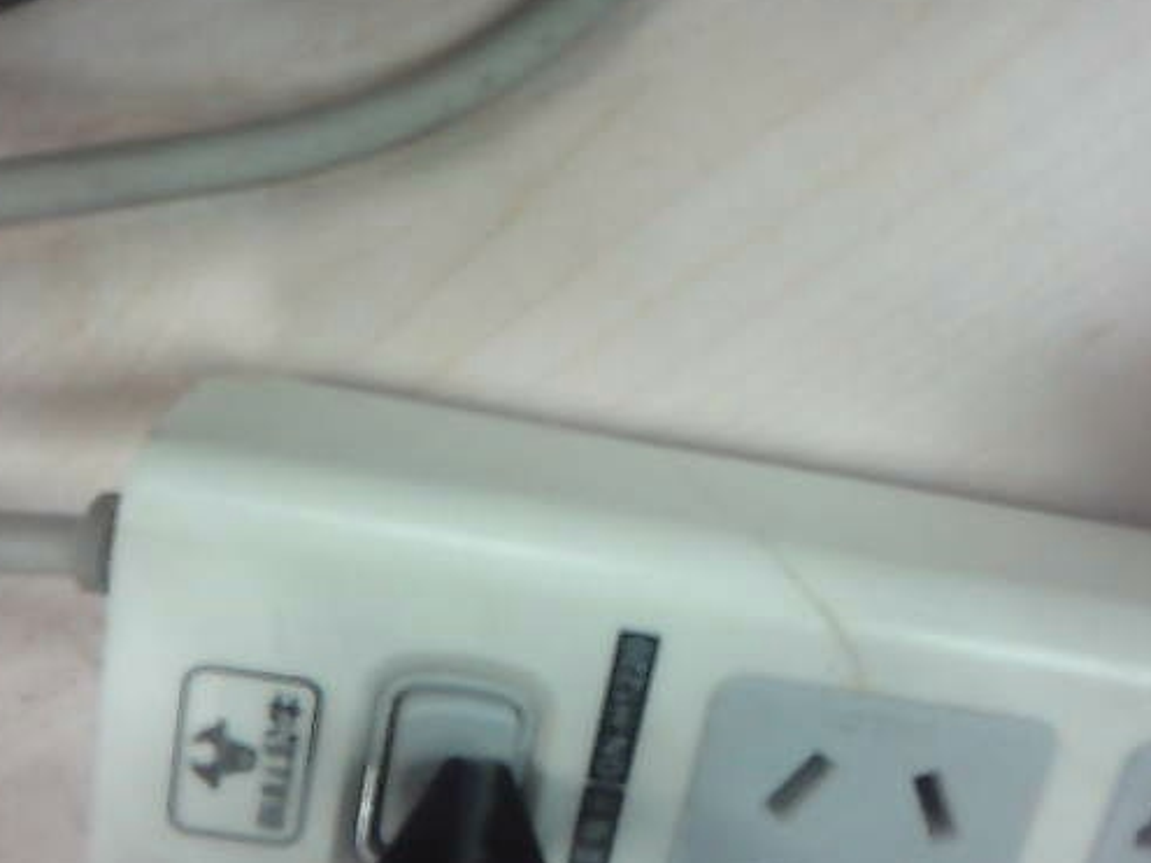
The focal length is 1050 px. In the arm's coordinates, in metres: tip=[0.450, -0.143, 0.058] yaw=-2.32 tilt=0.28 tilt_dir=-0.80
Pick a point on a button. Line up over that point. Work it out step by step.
Button: at (438, 752)
Spot straight below the gripper: (501, 604)
Offset right in the image ≈ -0.003 m
Offset up in the image ≈ 0.004 m
Image right, in the arm's axes = (cos(yaw), sin(yaw)) = (cos(-2.32), sin(-2.32)) = (-0.681, -0.732)
Image up, in the arm's axes = (-sin(yaw), cos(yaw)) = (0.732, -0.681)
Move = offset right × image right + offset up × image up = -0.003 × (-0.681, -0.732) + 0.004 × (0.732, -0.681) = (0.005, -0.001) m
Target = tip + move = (0.450, -0.143) + (0.005, -0.001) = (0.455, -0.144) m
Distance to move = √(0.005² + (-0.001)²) = 0.005 m
Lined up before the move (within 0.02 m)? 0.005 < 0.02, so yes
